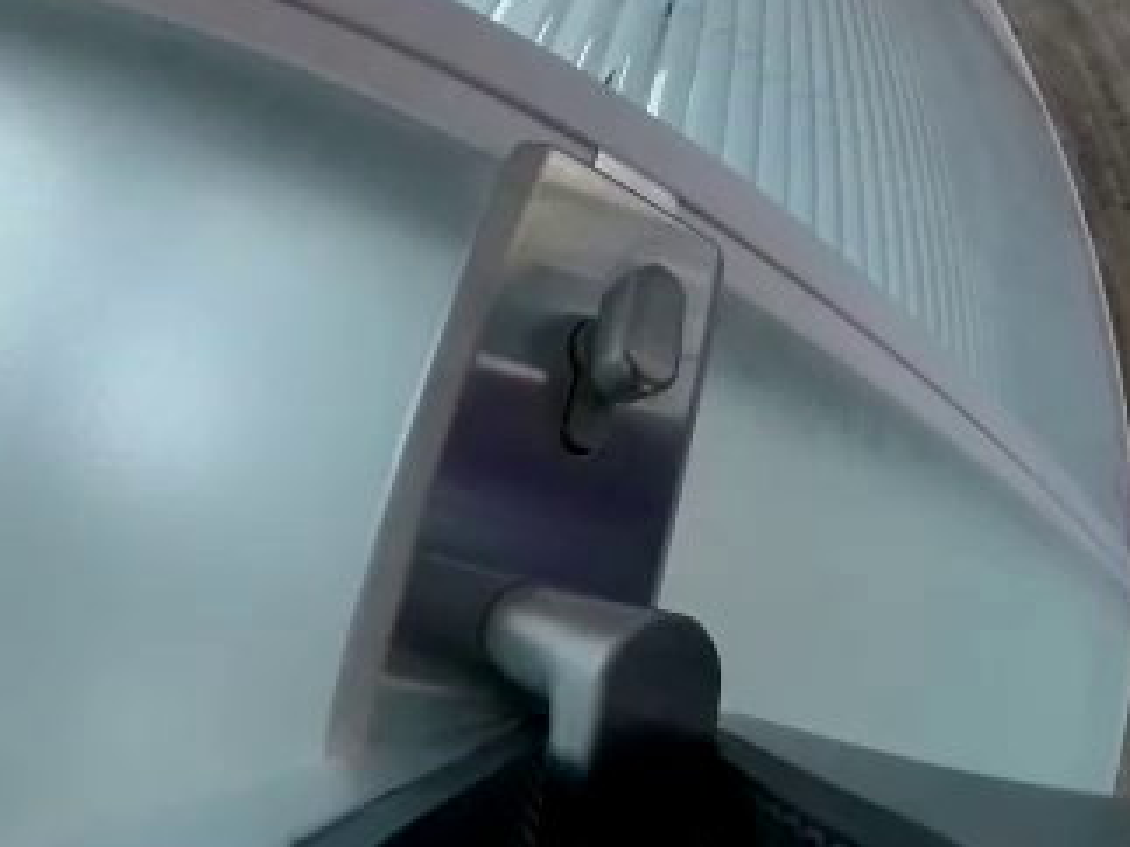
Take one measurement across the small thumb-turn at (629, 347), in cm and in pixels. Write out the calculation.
Actual size ~ 2.8 cm
Edge pixels: (629, 271), (629, 400)
Size in pixels = 400 - 271 = 129 px
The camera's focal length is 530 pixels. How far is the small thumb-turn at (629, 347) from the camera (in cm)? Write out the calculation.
Depth = focal length * actual size / size in pixels = 530 * 2.8 / 129 = 11.5 cm
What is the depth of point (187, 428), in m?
0.123
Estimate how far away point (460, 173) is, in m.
0.168
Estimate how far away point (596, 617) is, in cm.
9.1
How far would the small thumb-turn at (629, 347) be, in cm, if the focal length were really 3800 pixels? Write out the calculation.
Depth = focal length * actual size / size in pixels = 3800 * 2.8 / 129 = 82.5 cm
